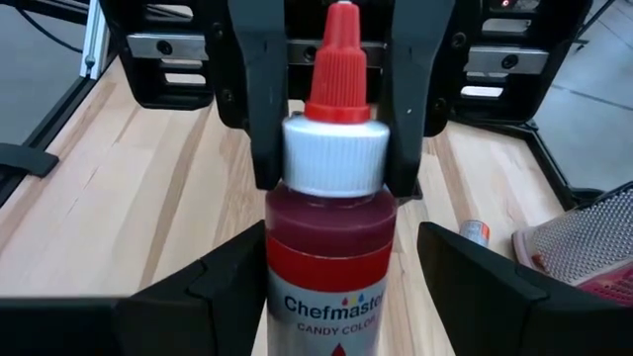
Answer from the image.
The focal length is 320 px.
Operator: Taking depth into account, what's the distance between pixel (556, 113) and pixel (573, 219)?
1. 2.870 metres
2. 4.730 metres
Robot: 1.
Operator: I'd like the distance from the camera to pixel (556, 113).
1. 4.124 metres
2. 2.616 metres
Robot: 2.
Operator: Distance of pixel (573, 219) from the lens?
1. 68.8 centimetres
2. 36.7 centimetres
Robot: 2.
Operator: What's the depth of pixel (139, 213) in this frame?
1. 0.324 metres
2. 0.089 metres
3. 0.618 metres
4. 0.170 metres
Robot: 1.
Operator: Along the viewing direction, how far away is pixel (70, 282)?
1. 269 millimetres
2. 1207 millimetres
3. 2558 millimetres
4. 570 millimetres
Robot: 1.
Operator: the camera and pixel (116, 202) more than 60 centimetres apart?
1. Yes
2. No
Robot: 2.
